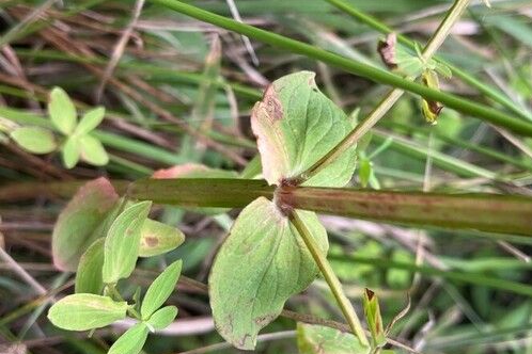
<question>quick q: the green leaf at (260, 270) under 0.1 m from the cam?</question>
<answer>No.</answer>
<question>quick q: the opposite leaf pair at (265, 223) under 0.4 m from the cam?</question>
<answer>Yes.</answer>
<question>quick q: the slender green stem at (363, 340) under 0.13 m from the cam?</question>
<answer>No.</answer>
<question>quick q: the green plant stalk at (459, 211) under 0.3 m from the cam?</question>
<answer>Yes.</answer>
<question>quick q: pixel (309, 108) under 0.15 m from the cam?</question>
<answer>No.</answer>
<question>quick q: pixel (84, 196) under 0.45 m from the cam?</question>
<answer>Yes.</answer>
